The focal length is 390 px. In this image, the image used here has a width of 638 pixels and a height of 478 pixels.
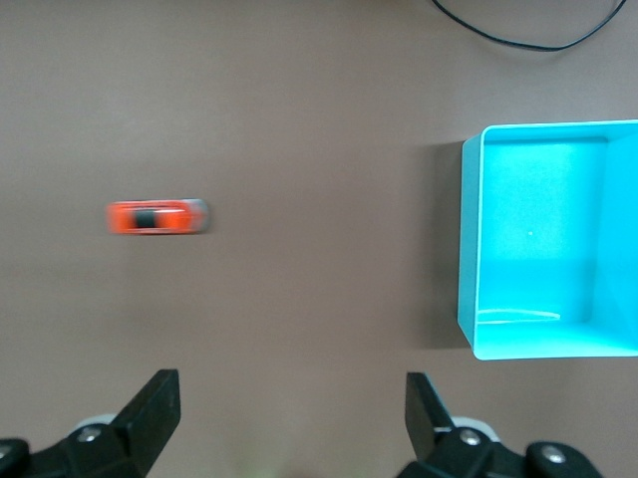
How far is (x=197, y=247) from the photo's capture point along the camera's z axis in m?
0.623

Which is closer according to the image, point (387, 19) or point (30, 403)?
point (387, 19)

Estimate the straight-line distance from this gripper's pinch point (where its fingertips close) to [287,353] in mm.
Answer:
507

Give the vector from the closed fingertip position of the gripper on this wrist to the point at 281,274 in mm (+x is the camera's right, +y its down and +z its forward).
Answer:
(-54, -5, 464)

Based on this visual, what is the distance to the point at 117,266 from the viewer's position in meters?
0.630

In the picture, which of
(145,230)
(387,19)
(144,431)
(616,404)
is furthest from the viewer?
(616,404)

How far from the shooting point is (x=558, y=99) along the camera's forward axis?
57.6 centimetres

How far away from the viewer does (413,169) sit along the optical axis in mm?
597

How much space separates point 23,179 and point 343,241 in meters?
0.519

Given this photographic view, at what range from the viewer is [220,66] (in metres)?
0.575

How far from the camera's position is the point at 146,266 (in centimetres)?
62.9

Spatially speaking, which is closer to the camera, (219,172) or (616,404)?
(219,172)

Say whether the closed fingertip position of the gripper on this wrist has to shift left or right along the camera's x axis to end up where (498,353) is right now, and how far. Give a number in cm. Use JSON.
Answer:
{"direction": "right", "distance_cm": 26.4}

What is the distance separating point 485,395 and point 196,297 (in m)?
0.520

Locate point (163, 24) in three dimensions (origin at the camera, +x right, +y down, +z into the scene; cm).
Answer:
(-23.3, -32.1, 56.6)

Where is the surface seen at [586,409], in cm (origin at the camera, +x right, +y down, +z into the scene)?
(45.9, 29.3, 66.1)

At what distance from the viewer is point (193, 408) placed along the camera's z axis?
26.44 inches

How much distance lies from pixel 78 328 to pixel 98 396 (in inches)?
5.09

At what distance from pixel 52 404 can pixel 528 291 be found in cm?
84.1

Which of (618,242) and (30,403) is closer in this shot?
(618,242)

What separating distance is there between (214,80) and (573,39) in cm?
53.4

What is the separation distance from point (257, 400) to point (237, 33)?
595 mm

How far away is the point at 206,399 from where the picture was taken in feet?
2.193

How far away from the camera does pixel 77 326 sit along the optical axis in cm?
64.9

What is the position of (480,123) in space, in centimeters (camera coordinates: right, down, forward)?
(24.3, -17.8, 58.3)

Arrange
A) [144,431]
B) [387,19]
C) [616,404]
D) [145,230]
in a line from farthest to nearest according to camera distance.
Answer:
[616,404]
[145,230]
[387,19]
[144,431]

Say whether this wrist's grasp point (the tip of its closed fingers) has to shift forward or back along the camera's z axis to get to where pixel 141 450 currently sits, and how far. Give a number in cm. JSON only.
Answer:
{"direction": "back", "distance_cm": 4.6}
